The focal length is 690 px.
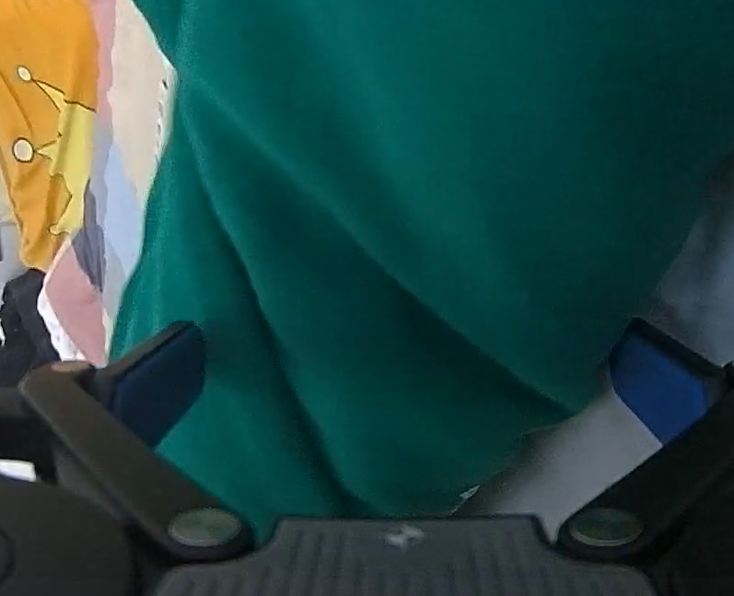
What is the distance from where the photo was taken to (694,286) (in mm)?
131

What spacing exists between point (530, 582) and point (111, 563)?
36mm

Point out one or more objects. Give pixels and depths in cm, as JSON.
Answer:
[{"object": "orange crown cushion", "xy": [39, 112], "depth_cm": 103.3}]

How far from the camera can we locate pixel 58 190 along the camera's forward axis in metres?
1.12

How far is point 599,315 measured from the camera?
11.3cm

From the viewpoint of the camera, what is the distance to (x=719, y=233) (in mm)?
123

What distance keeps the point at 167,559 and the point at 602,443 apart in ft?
0.42

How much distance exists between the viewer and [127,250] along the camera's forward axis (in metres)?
0.84

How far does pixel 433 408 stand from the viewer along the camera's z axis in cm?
13.5

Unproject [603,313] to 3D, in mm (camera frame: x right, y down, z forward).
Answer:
(40, 4, 112)

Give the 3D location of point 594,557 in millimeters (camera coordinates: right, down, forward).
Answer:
(20, 25, 58)

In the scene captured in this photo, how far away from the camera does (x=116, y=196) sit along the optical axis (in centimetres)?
86.1

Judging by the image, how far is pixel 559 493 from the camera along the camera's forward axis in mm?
181

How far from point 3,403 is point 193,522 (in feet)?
0.13

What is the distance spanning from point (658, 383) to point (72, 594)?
9.0cm
